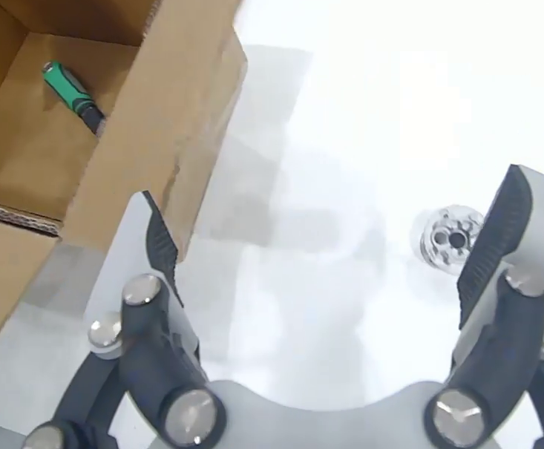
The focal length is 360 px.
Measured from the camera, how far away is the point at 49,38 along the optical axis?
1.518 feet

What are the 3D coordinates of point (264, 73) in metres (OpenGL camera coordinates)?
(-0.014, 0.168, -0.407)

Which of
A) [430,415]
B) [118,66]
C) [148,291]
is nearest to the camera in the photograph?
[430,415]

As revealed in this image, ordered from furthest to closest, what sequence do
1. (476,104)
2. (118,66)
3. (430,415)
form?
1. (118,66)
2. (476,104)
3. (430,415)

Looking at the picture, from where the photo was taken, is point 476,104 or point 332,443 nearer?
point 332,443

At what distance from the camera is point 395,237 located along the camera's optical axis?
1.147 ft

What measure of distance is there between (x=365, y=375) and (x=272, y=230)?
158mm

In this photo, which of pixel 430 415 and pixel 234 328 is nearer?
pixel 430 415

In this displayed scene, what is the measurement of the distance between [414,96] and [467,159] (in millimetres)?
90

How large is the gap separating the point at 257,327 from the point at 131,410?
0.131 metres

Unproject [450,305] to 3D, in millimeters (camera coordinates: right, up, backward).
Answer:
(164, -81, -330)

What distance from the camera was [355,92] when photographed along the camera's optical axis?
0.379m

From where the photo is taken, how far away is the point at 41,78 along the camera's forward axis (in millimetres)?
455

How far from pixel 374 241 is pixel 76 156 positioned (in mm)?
331

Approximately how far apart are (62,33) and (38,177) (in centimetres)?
18.2

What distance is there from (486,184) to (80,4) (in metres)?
0.464

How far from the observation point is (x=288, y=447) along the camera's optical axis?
0.062m

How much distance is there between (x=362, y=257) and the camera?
1.163 feet

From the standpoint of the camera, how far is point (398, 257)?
34.7cm

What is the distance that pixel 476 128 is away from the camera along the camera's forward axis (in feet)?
1.128

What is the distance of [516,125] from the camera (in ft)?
1.097

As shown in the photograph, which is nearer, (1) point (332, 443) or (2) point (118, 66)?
(1) point (332, 443)

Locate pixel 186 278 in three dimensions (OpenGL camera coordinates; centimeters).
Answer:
(-8.3, -5.5, -38.9)
